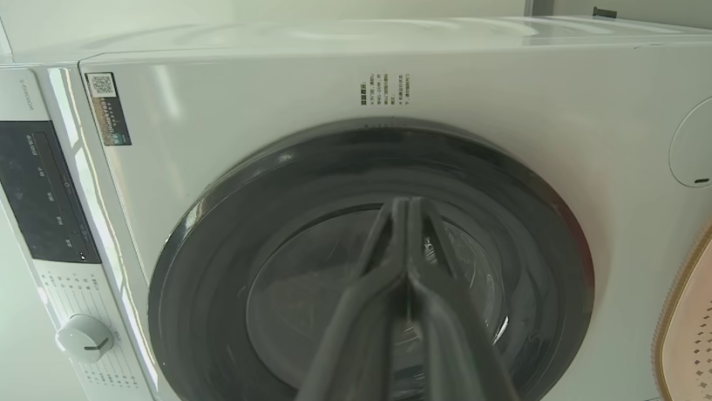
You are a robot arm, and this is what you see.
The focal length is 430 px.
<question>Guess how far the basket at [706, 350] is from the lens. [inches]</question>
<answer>About 17 in from the camera.</answer>
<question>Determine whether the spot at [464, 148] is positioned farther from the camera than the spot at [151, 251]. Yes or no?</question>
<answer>no</answer>
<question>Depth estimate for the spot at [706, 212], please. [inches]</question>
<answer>It's 18 in away.</answer>
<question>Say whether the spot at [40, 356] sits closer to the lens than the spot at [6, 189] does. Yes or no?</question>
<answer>no</answer>
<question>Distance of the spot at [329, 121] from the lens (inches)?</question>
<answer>17 in.</answer>
